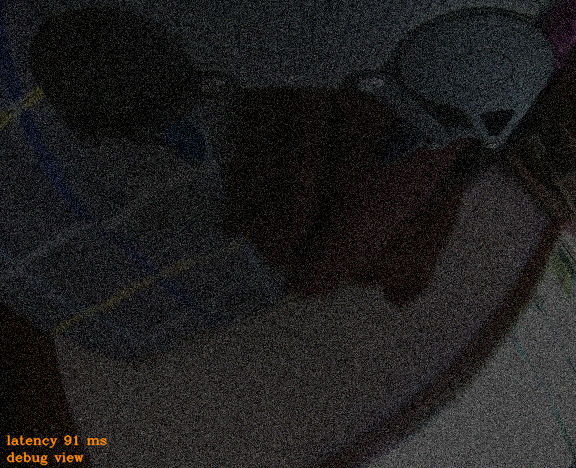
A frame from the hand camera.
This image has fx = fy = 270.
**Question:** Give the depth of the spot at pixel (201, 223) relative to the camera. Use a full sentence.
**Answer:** The depth at the spot at pixel (201, 223) is 24.6 cm.

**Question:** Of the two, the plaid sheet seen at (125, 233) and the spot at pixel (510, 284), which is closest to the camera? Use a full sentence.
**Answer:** For the plaid sheet seen at (125, 233) versus the spot at pixel (510, 284), closer to the camera is the plaid sheet seen at (125, 233).

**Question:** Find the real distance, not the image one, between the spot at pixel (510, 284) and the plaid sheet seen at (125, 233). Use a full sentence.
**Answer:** From the spot at pixel (510, 284) to the plaid sheet seen at (125, 233) it is 90.8 cm.

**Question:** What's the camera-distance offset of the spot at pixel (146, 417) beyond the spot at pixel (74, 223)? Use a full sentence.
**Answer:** From the viewpoint, the spot at pixel (146, 417) is farther than the spot at pixel (74, 223) by approximately 29.4 cm.

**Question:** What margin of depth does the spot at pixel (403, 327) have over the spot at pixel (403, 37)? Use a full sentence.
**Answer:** Behind the spot at pixel (403, 37), at a greater camera distance, sits the spot at pixel (403, 327), by 50.5 cm.

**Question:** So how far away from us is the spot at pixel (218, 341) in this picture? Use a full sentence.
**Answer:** From the lens, the spot at pixel (218, 341) is about 54.5 cm away.

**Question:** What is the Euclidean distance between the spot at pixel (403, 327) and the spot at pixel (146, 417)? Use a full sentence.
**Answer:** The actual distance between the spot at pixel (403, 327) and the spot at pixel (146, 417) is close to 65.3 cm.

